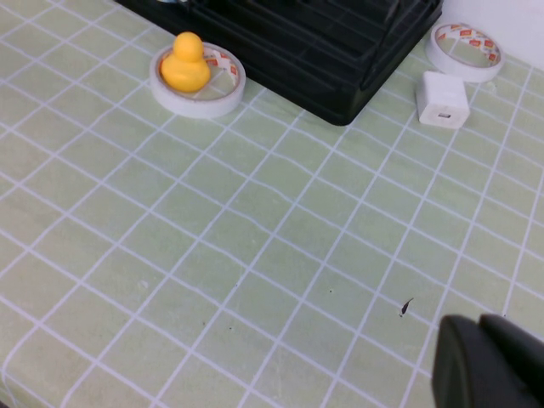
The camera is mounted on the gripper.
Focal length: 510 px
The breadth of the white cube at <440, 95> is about 53 mm.
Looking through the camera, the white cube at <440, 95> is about 529 mm away.
